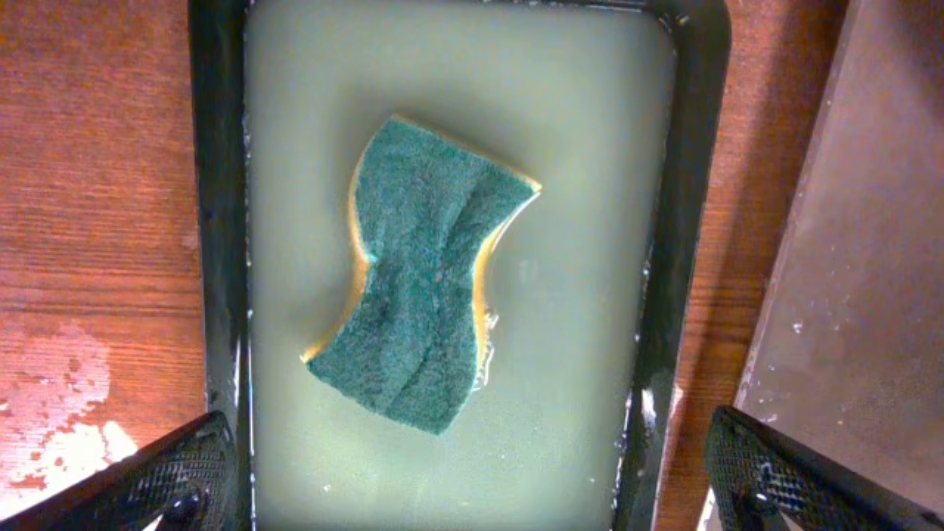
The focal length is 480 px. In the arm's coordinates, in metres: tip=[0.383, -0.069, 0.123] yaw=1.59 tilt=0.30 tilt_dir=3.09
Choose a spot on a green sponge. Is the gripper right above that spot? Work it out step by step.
Green sponge: pixel (421, 273)
Where the gripper would land: (466, 310)
Error right in the picture: about -0.019 m
Error up in the picture: about 0.015 m
Picture right, in the arm's axes = (cos(yaw), sin(yaw)) = (cos(1.59), sin(1.59)) = (-0.019, 1.000)
Picture up, in the arm's axes = (-sin(yaw), cos(yaw)) = (-1.000, -0.019)
Move = error right * picture right + error up * picture up = -0.019 * (-0.019, 1.000) + 0.015 * (-1.000, -0.019) = (-0.015, -0.019) m
Target = tip + move = (0.383, -0.069) + (-0.015, -0.019) = (0.368, -0.088) m
Length of the move = sqrt((-0.015)^2 + (-0.019)^2) = 0.024 m
Lined up (within 0.02 m)? 0.024 >= 0.02, so no
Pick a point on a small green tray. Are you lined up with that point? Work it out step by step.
Small green tray: pixel (671, 221)
Where the gripper would land: (466, 310)
Error right in the picture: about 0.086 m
Error up in the picture: about 0.036 m
Picture right, in the arm's axes = (cos(yaw), sin(yaw)) = (cos(1.59), sin(1.59)) = (-0.019, 1.000)
Picture up, in the arm's axes = (-sin(yaw), cos(yaw)) = (-1.000, -0.019)
Move = error right * picture right + error up * picture up = 0.086 * (-0.019, 1.000) + 0.036 * (-1.000, -0.019) = (-0.038, 0.085) m
Target = tip + move = (0.383, -0.069) + (-0.038, 0.085) = (0.345, 0.016) m
Length of the move = sqrt((-0.038)^2 + 0.085^2) = 0.093 m
Lined up (within 0.02 m)? 0.093 >= 0.02, so no
